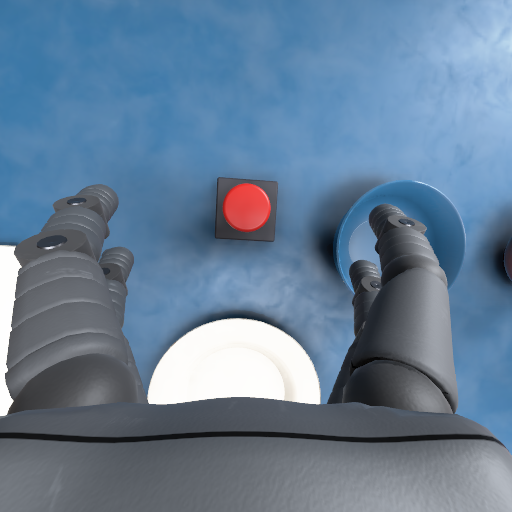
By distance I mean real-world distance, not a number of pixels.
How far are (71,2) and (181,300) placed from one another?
0.31 meters

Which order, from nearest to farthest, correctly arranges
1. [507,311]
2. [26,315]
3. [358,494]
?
[358,494]
[26,315]
[507,311]

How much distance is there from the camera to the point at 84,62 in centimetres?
22.9

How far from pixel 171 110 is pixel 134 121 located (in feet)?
0.13

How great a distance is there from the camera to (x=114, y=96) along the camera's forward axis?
9.15 inches

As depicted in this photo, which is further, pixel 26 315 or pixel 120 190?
pixel 120 190

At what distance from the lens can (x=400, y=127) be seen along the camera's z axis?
0.25 metres

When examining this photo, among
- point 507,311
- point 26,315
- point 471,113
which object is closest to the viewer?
point 26,315

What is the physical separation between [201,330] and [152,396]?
8.5cm

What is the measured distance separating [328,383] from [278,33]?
1.232 ft

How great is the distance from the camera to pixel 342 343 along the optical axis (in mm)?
266

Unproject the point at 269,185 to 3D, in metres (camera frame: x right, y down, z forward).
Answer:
(0.014, -0.072, 0.239)

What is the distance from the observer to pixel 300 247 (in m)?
0.26

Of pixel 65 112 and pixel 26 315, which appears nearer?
pixel 26 315

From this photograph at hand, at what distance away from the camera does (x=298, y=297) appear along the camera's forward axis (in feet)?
0.85

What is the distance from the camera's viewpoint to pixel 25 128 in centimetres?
23.0

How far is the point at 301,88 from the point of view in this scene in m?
0.24

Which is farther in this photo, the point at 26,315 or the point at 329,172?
the point at 329,172

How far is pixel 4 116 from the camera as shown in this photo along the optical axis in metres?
0.23

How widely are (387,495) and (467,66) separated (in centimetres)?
38.3

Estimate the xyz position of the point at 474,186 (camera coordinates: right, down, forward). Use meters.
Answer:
(0.242, -0.077, 0.261)

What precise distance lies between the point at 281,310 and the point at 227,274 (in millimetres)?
71

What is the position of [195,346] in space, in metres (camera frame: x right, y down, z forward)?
(-0.062, 0.092, 0.240)
